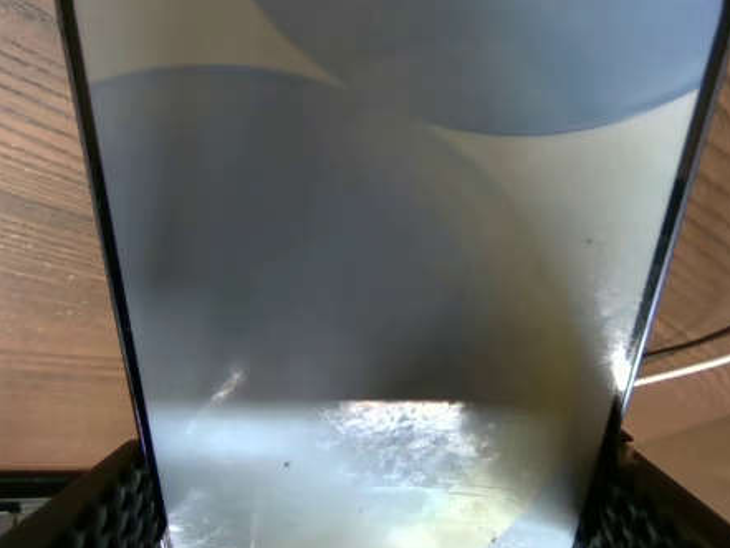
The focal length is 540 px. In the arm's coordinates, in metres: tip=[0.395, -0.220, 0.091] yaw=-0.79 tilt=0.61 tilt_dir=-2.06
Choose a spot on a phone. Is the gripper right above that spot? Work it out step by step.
Phone: pixel (391, 154)
Spot straight below the gripper: (352, 472)
Gap right in the image ≈ 0.009 m
Gap up in the image ≈ 0.052 m
Image right, in the arm's axes = (cos(yaw), sin(yaw)) = (cos(-0.79), sin(-0.79)) = (0.704, -0.710)
Image up, in the arm's axes = (-sin(yaw), cos(yaw)) = (0.710, 0.704)
Move = gap right × image right + gap up × image up = 0.009 × (0.704, -0.710) + 0.052 × (0.710, 0.704) = (0.043, 0.030) m
Target = tip + move = (0.395, -0.220) + (0.043, 0.030) = (0.438, -0.190) m
Length of the move = √(0.043² + 0.030²) = 0.052 m
Lined up (within 0.02 m)? 0.052 ≥ 0.02, so no
